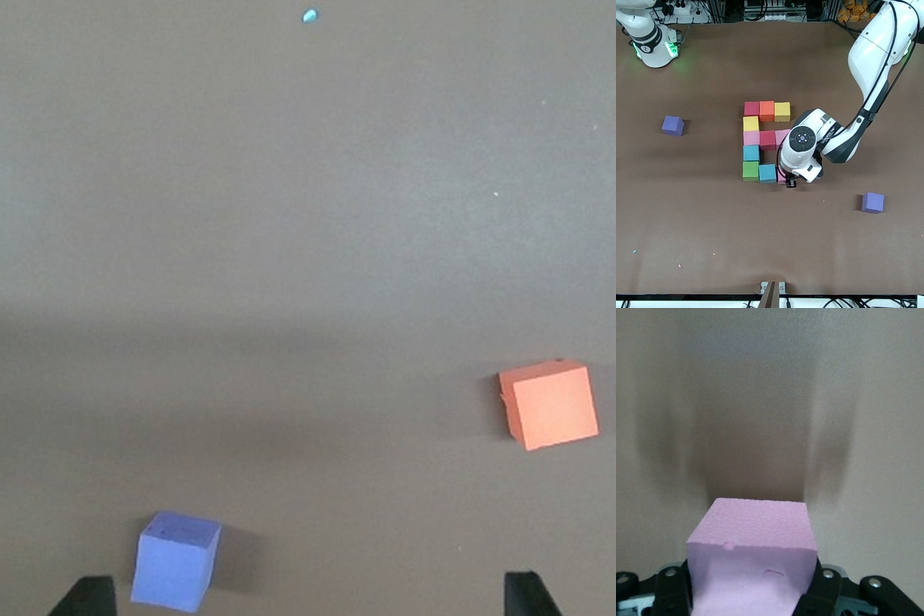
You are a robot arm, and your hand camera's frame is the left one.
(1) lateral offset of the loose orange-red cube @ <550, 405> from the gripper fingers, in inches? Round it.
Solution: Close to 7in right.
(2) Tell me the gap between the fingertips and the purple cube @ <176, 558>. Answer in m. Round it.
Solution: Looks like 0.45m.
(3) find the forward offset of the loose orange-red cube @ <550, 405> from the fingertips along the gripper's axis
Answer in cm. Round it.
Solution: The loose orange-red cube @ <550, 405>: 37cm.
